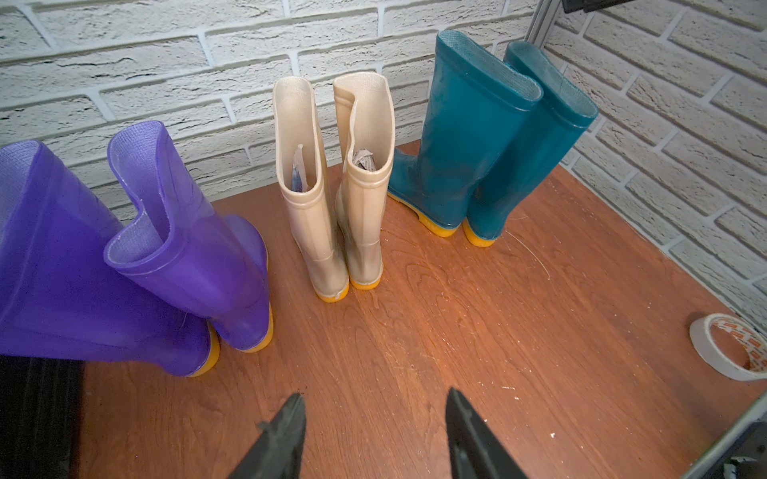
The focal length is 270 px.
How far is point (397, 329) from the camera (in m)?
0.428
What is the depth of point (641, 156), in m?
0.558
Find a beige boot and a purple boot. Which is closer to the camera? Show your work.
Beige boot: at (297, 123), depth ≈ 30.8 cm
Purple boot: at (193, 255), depth ≈ 20.5 cm
Comparison: 20.5 < 30.8
Closer to the camera: purple boot
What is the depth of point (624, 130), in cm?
57.0
